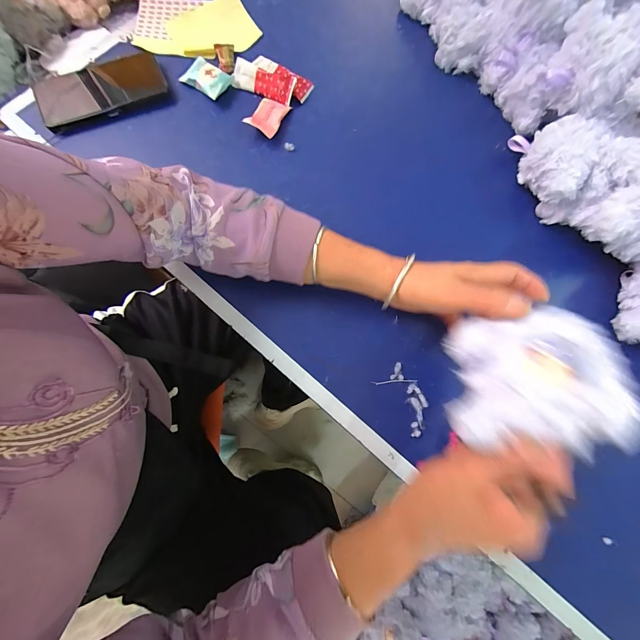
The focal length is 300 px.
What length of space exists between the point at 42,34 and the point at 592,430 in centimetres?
80.2

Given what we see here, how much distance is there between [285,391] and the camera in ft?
2.41

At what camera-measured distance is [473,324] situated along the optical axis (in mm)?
257

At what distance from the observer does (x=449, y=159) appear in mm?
443

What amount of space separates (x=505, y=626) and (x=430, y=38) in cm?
117.3

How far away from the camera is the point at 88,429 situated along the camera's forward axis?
0.24 metres

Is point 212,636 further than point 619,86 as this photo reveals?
No

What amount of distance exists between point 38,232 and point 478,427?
1.093ft

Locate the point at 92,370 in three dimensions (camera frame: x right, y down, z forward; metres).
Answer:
(-0.193, 0.043, 0.251)

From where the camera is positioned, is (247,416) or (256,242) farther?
(247,416)

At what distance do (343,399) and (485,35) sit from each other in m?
0.53

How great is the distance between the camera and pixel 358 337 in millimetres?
352

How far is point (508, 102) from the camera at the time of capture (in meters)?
0.42

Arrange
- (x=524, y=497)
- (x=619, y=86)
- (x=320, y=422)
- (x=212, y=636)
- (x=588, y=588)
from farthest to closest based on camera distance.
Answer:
1. (x=320, y=422)
2. (x=619, y=86)
3. (x=588, y=588)
4. (x=212, y=636)
5. (x=524, y=497)

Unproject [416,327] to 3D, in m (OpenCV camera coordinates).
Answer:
(0.118, 0.009, 0.362)

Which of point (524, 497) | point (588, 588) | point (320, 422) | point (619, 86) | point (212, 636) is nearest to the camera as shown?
point (524, 497)

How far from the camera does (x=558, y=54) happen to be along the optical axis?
1.195 ft

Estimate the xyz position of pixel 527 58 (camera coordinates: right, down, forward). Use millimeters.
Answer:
(274, -344, 389)

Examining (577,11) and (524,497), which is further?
(577,11)

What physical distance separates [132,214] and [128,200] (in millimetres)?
11

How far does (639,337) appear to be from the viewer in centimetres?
34.1

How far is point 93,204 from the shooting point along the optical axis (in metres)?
0.22

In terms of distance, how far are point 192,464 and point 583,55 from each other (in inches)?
27.63
